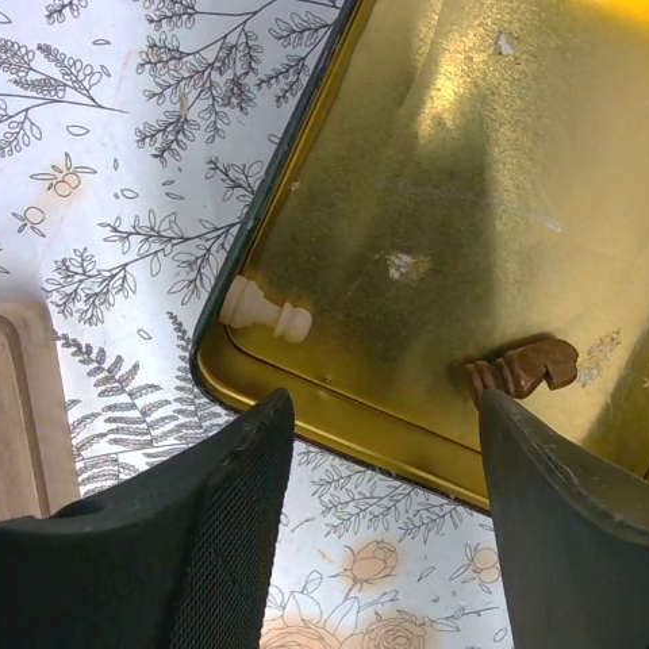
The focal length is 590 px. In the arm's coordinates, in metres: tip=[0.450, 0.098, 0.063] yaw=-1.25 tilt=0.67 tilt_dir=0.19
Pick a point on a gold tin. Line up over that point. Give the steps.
Gold tin: pixel (641, 179)
Spot straight below the gripper: (373, 351)
Gap right in the image ≈ 0.093 m
Gap up in the image ≈ 0.057 m
Image right, in the arm's axes = (cos(yaw), sin(yaw)) = (cos(-1.25), sin(-1.25)) = (0.315, -0.949)
Image up, in the arm's axes = (-sin(yaw), cos(yaw)) = (0.949, 0.315)
Move = gap right × image right + gap up × image up = 0.093 × (0.315, -0.949) + 0.057 × (0.949, 0.315) = (0.083, -0.070) m
Target = tip + move = (0.450, 0.098) + (0.083, -0.070) = (0.533, 0.028) m
Distance to move = √(0.083² + (-0.070)²) = 0.109 m
Lined up already (within 0.02 m)? 0.109 ≥ 0.02, so no
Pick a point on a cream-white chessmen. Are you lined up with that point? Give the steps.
Cream-white chessmen: pixel (248, 310)
Spot straight below the gripper: (373, 351)
Gap right in the image ≈ -0.041 m
Gap up in the image ≈ 0.017 m
Image right, in the arm's axes = (cos(yaw), sin(yaw)) = (cos(-1.25), sin(-1.25)) = (0.315, -0.949)
Image up, in the arm's axes = (-sin(yaw), cos(yaw)) = (0.949, 0.315)
Move = gap right × image right + gap up × image up = -0.041 × (0.315, -0.949) + 0.017 × (0.949, 0.315) = (0.003, 0.044) m
Target = tip + move = (0.450, 0.098) + (0.003, 0.044) = (0.453, 0.142) m
Distance to move = √(0.003² + 0.044²) = 0.044 m
Lined up (within 0.02 m)? 0.044 ≥ 0.02, so no
